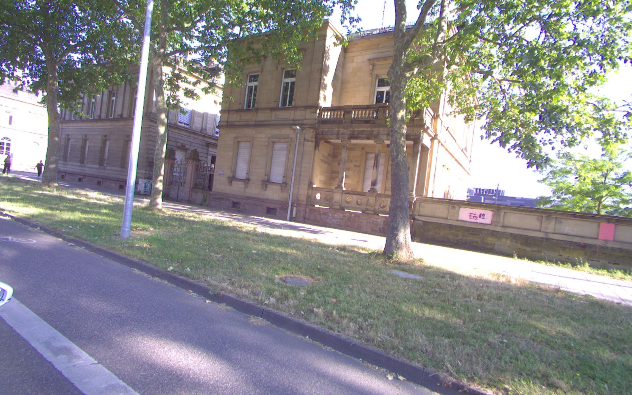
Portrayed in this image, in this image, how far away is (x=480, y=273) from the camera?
24.8 feet

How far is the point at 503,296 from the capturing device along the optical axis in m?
5.75

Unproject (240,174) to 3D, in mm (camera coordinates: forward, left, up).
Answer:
(18599, 4410, 1728)

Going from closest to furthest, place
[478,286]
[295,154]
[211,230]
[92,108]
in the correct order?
1. [478,286]
2. [211,230]
3. [295,154]
4. [92,108]

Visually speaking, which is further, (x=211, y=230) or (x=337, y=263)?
(x=211, y=230)

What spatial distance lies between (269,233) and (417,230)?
250 inches

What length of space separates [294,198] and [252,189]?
9.30 feet

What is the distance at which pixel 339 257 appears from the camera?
7691 millimetres

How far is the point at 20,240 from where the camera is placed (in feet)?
22.1

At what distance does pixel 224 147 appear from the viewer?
19155mm

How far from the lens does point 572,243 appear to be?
34.9 ft

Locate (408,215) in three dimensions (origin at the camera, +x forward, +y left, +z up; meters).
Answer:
(7.96, -2.24, -0.21)

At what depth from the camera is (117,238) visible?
7.37m

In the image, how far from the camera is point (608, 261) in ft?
33.4

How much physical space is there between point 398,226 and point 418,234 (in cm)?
578

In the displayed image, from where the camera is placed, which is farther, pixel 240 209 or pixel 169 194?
pixel 169 194

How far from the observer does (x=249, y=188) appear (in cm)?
1796

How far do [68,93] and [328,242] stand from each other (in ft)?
68.7

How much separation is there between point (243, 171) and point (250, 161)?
0.92m

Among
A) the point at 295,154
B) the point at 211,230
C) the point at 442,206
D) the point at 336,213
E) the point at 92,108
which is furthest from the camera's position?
the point at 92,108

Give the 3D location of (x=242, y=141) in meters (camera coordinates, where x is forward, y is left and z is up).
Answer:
(18.45, 4.26, 3.57)

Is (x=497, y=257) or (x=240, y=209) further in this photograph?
(x=240, y=209)

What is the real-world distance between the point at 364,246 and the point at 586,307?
5124 millimetres
